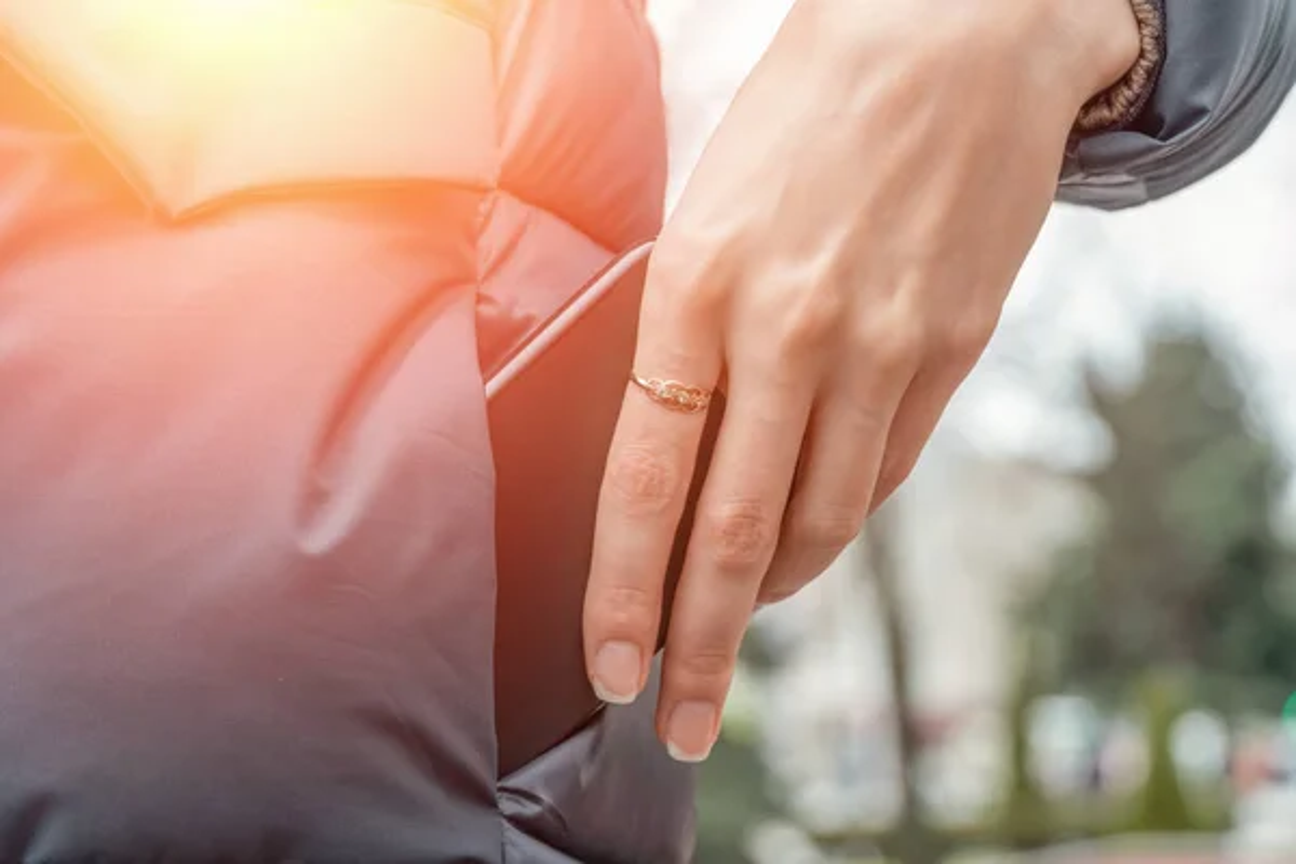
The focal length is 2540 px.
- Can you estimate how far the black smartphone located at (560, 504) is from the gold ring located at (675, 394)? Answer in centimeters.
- approximately 3.5 centimeters
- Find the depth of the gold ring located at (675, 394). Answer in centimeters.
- approximately 54.2 centimeters
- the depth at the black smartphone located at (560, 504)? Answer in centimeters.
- approximately 55.1 centimeters
